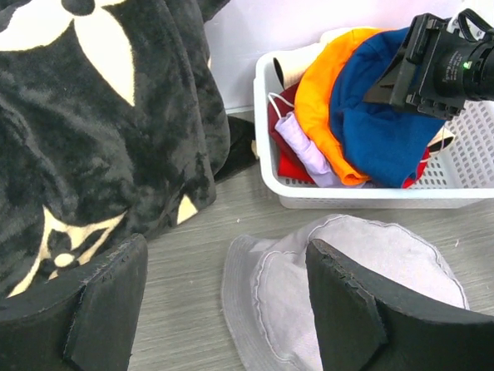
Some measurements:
If you traced a finger across the picture starting from its left side, would it hit the blue hat near (x=383, y=136) after the grey hat near (x=268, y=314)? Yes.
Placing cropped thumbnails of the grey hat near (x=268, y=314) and the blue hat near (x=383, y=136) side by side in their original left-to-right order, which would be at the left end, the grey hat near (x=268, y=314) or the blue hat near (x=383, y=136)? The grey hat.
Suppose the blue hat near (x=383, y=136) and the grey hat near (x=268, y=314) traded spots. Would the blue hat near (x=383, y=136) then be farther from the camera than the grey hat near (x=268, y=314)? No.
With y measured upward from the image's bottom edge, which of the blue hat near (x=383, y=136) or the grey hat near (x=268, y=314) comes first when sorting by y descending? The blue hat.
